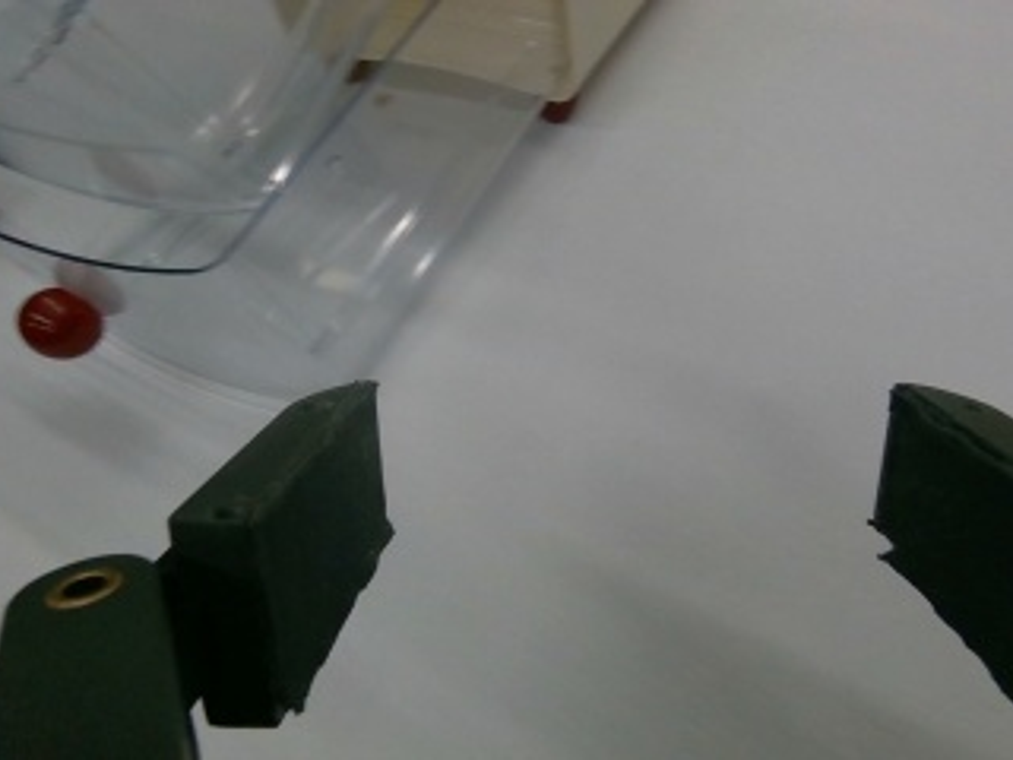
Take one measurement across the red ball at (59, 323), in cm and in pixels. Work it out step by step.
Actual size ≈ 1.5 cm
Edges: (45, 352), (73, 295)
Size in pixels = √((73 − 45)² + (352 − 295)²) = 64 px
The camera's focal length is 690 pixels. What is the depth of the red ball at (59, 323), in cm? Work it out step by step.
Depth = focal length × actual size / size in pixels = 690 × 1.5 / 64 = 16.2 cm
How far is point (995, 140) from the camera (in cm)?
22.7
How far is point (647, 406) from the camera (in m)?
0.179
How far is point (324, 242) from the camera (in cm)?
22.9
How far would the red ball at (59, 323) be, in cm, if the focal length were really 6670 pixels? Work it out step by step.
Depth = focal length × actual size / size in pixels = 6670 × 1.5 / 64 = 156.3 cm
